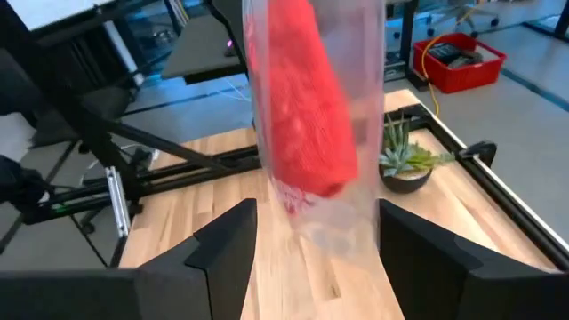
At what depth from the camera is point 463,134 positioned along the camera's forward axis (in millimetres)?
1906

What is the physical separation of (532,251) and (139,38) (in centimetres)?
362.2

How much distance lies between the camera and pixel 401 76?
2.640 meters

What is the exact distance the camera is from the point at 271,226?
573 mm

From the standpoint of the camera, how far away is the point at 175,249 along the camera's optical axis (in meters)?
0.067

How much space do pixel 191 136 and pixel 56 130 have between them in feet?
3.322

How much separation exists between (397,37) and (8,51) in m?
3.105

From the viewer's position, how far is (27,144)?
104.31 inches

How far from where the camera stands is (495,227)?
0.491m

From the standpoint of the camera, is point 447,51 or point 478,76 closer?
point 478,76

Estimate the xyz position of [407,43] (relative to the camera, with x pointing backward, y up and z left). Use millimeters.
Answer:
(-2592, 1075, -1065)

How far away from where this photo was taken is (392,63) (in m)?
2.663

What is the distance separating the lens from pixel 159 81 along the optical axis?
10.832 ft

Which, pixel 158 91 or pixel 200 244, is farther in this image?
pixel 158 91

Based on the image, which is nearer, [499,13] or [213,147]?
[213,147]

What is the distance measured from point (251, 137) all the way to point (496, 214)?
0.587m

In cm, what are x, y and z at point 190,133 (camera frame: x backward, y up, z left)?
(-241.2, 23.4, 83.7)

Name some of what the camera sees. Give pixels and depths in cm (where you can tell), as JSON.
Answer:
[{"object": "small potted plant", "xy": [404, 164], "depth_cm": 52.8}, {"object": "bandage", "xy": [306, 116]}]
